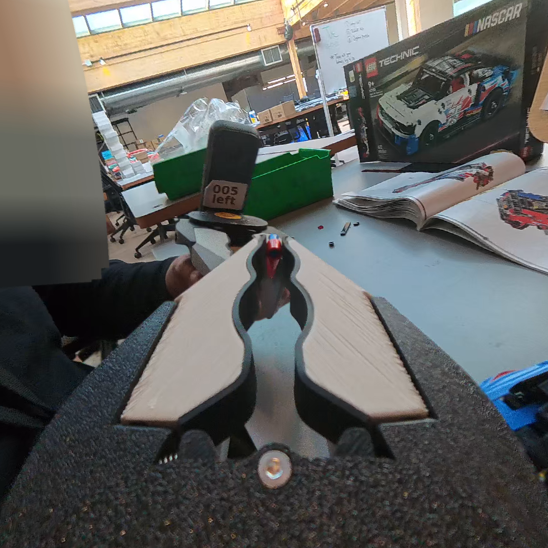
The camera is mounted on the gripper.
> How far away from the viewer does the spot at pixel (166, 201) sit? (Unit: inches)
34.9 in.
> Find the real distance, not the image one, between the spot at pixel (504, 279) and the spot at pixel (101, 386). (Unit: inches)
14.2 in.
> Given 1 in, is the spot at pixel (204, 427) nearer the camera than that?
Nope.
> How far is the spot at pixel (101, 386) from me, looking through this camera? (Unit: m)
0.070 m.
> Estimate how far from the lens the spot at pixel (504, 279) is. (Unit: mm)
310 mm.
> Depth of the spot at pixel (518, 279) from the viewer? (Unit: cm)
30.3 cm.
